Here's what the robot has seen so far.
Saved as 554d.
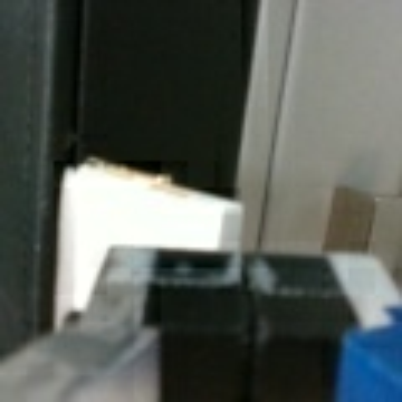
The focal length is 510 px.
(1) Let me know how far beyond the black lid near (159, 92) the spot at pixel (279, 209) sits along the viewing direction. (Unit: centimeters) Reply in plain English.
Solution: Around 2.7 centimeters deeper.
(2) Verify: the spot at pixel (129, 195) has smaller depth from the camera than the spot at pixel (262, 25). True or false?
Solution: true
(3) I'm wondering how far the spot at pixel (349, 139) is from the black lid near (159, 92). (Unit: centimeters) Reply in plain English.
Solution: 5.8 centimeters
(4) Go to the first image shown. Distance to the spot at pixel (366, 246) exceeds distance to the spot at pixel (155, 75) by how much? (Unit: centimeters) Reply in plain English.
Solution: The spot at pixel (366, 246) is 2.9 centimeters farther back.
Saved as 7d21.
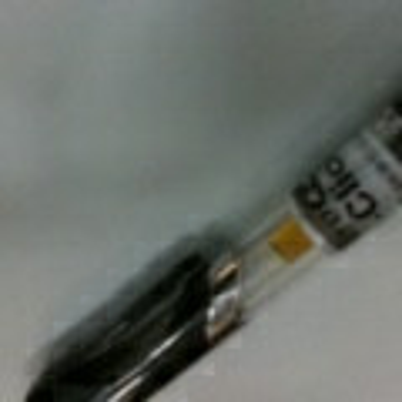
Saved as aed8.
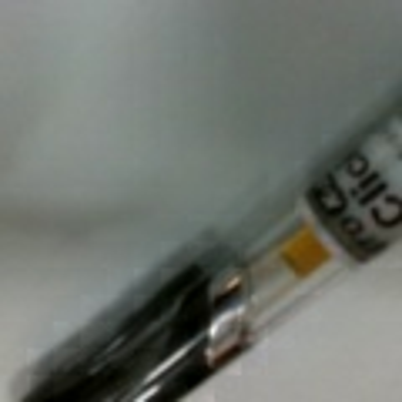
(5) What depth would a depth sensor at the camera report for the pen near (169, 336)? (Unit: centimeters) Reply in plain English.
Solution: Roughly 7.3 centimeters.
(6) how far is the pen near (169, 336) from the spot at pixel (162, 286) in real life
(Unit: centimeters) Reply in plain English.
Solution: roughly 0.7 centimeters
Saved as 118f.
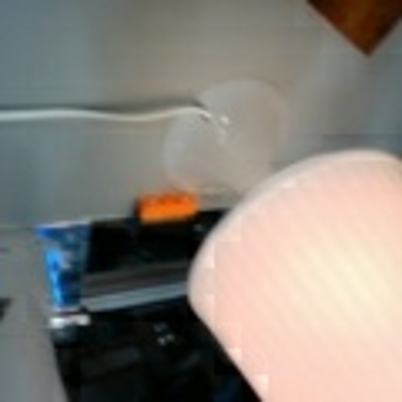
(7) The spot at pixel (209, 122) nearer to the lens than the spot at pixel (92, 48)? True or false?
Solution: false
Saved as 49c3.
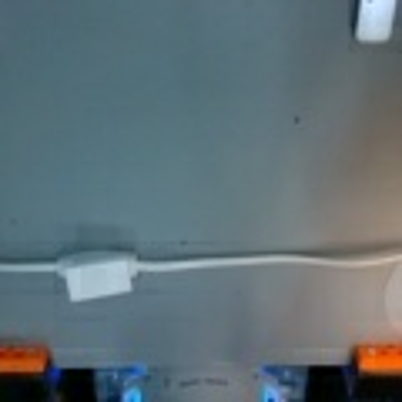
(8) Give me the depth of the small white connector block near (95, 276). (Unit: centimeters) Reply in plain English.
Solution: The small white connector block near (95, 276) sits about 37.0 centimeters away.
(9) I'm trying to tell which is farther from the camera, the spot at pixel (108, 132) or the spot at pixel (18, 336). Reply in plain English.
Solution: The more distant is the spot at pixel (18, 336).
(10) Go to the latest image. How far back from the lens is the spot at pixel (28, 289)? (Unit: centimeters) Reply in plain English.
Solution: About 39.8 centimeters.
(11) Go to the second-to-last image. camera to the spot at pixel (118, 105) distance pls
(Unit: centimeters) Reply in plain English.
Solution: The camera is 40.6 centimeters from the spot at pixel (118, 105).
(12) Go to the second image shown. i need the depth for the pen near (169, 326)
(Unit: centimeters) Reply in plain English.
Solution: Somewhere near 8.4 centimeters.
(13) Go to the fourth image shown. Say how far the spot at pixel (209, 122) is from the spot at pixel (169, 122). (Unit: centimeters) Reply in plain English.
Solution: Estimated: 3.7 centimeters.
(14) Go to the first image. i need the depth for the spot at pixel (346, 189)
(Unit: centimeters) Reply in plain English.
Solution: Roughly 13.3 centimeters from the viewpoint.
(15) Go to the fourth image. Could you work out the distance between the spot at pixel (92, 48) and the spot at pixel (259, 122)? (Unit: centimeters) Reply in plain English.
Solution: Roughly 16.9 centimeters.
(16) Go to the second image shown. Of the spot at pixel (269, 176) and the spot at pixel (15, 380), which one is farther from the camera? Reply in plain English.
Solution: The spot at pixel (15, 380) is further.
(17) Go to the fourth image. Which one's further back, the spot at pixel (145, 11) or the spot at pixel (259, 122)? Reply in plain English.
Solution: It would be the spot at pixel (259, 122).
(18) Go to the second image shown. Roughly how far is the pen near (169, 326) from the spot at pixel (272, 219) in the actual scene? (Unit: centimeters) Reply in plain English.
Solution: It comes to 2.5 centimeters.
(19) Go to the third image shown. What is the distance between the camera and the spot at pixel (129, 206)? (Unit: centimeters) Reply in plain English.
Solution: 7.2 centimeters from the camera.
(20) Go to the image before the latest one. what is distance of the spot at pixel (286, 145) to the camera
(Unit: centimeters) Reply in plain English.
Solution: 50.3 centimeters, roughly.
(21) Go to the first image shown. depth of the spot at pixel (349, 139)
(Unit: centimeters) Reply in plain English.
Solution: It's about 13.4 centimeters away.
